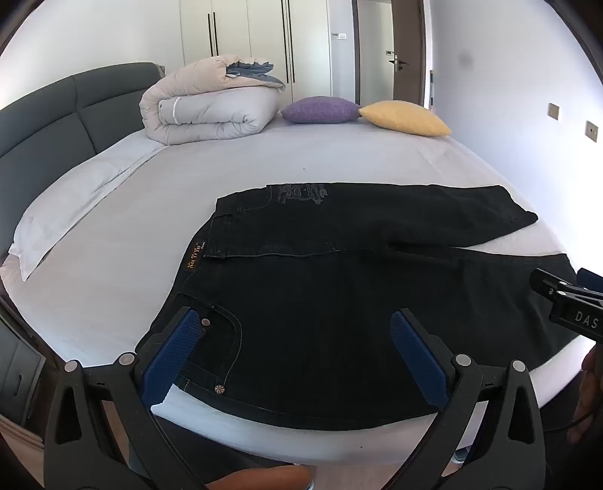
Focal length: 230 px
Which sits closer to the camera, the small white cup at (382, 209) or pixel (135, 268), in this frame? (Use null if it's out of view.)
null
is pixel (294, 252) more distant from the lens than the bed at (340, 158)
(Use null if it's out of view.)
No.
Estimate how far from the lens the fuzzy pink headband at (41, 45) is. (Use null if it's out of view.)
null
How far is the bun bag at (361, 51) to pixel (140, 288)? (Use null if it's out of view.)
null
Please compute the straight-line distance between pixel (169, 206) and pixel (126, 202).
Around 21.5 cm.
